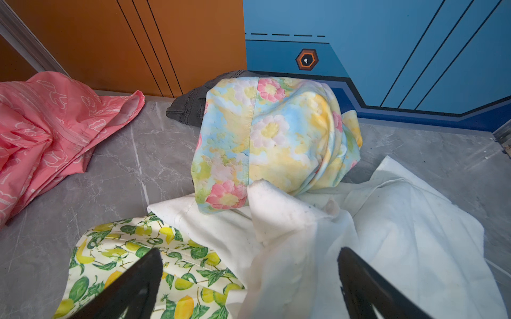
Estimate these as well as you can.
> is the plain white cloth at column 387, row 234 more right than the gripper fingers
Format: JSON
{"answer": true}
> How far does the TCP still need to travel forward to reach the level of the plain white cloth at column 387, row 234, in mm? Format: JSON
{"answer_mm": 58}
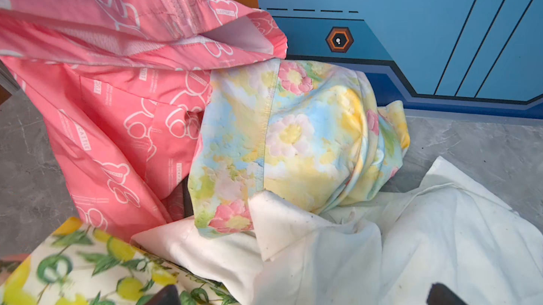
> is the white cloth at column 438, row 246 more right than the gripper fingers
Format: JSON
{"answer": true}
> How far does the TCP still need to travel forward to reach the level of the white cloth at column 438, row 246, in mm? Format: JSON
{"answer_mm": 100}
